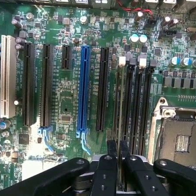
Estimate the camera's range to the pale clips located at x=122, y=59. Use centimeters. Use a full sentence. The z-distance from the camera to the pale clips located at x=122, y=59 is 16.9cm.
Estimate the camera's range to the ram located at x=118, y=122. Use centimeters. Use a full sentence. The z-distance from the camera to the ram located at x=118, y=122 is 18.8cm.
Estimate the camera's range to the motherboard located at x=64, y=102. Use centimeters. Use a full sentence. The z-distance from the camera to the motherboard located at x=64, y=102 is 19.2cm.
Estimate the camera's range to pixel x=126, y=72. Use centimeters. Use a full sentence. The z-distance from the camera to pixel x=126, y=72 is 18.4cm.
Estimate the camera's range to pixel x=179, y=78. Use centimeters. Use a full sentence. The z-distance from the camera to pixel x=179, y=78 is 18.4cm.
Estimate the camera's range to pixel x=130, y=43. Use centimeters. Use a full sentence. The z-distance from the camera to pixel x=130, y=43 is 18.4cm.
